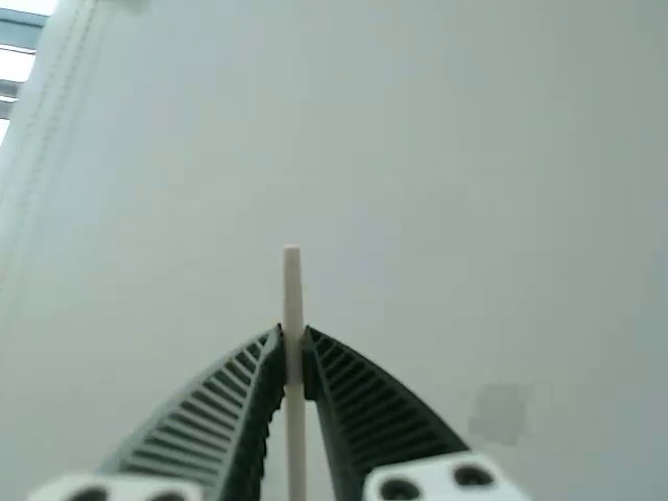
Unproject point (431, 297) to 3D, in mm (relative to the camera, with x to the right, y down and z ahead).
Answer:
(111, 49, 528)

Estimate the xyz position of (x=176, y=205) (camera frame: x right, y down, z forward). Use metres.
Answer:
(-0.185, -0.058, 0.557)

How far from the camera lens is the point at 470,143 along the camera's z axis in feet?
1.864

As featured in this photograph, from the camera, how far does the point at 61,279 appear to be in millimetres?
547

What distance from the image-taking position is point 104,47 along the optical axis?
1.967 feet

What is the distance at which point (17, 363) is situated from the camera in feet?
1.744

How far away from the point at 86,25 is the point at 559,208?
0.630 m

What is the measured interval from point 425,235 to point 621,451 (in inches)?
12.01

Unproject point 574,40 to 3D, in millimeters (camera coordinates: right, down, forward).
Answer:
(301, -267, 589)

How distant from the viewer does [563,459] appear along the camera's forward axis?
496 millimetres

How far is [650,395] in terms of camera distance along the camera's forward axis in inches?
19.87

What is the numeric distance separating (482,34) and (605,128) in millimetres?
189

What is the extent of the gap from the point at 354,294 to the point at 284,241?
0.335 feet

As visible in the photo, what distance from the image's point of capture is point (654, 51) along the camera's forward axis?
1.898 feet

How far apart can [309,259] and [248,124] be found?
183 mm

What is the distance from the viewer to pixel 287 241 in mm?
547

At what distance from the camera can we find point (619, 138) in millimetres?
559

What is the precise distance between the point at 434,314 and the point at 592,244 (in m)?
0.199
